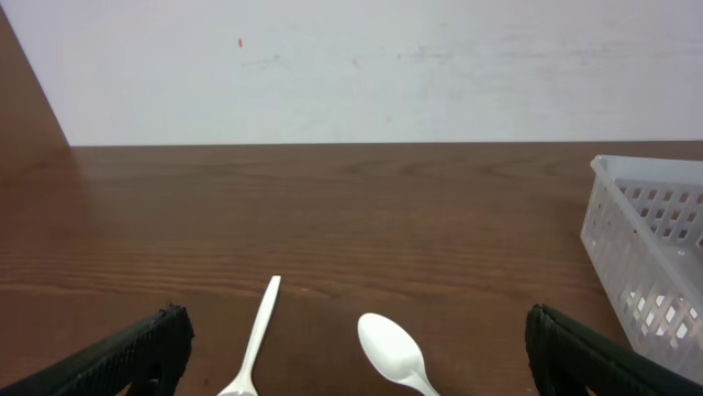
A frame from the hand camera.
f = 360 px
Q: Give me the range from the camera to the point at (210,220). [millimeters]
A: 441 mm
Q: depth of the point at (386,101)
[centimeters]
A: 57.5 cm
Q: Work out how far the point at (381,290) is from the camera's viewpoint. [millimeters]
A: 333 mm
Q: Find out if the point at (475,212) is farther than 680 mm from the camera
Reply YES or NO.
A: NO
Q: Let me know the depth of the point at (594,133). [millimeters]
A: 583 mm
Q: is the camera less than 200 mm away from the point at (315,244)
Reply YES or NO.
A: NO
